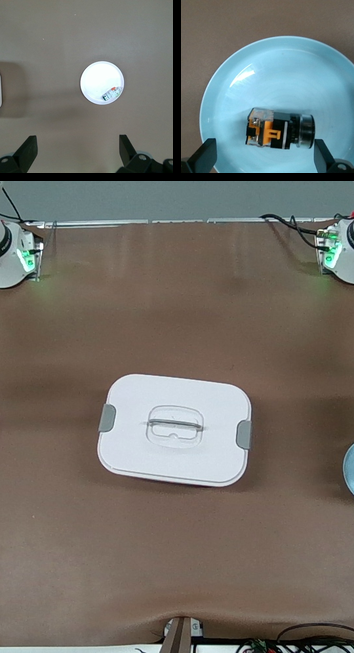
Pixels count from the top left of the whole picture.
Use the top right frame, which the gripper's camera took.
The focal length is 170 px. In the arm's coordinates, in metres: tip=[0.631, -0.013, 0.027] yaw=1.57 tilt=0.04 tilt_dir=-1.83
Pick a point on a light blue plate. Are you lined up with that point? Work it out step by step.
Light blue plate: at (330, 88)
Spot straight below the gripper: (265, 148)
Offset right in the picture ≈ 0.070 m
Offset up in the picture ≈ 0.056 m
Picture right, in the arm's axes = (cos(yaw), sin(yaw)) = (cos(1.57), sin(1.57)) = (0.001, 1.000)
Picture up, in the arm's axes = (-sin(yaw), cos(yaw)) = (-1.000, 0.001)
Move = offset right × picture right + offset up × picture up = 0.070 × (0.001, 1.000) + 0.056 × (-1.000, 0.001) = (-0.056, 0.070) m
Target = tip + move = (0.631, -0.013) + (-0.056, 0.070) = (0.575, 0.057) m
Distance to move = √((-0.056)² + 0.070²) = 0.090 m
Lined up (within 0.02 m)? 0.090 ≥ 0.02, so no
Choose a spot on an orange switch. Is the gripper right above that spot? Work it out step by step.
Orange switch: at (279, 129)
Spot straight below the gripper: (265, 148)
Offset right in the picture ≈ 0.014 m
Offset up in the picture ≈ 0.020 m
Picture right, in the arm's axes = (cos(yaw), sin(yaw)) = (cos(1.57), sin(1.57)) = (0.001, 1.000)
Picture up, in the arm's axes = (-sin(yaw), cos(yaw)) = (-1.000, 0.001)
Move = offset right × picture right + offset up × picture up = 0.014 × (0.001, 1.000) + 0.020 × (-1.000, 0.001) = (-0.020, 0.014) m
Target = tip + move = (0.631, -0.013) + (-0.020, 0.014) = (0.611, 0.001) m
Distance to move = √((-0.020)² + 0.014²) = 0.024 m
Lined up (within 0.02 m)? 0.024 ≥ 0.02, so no
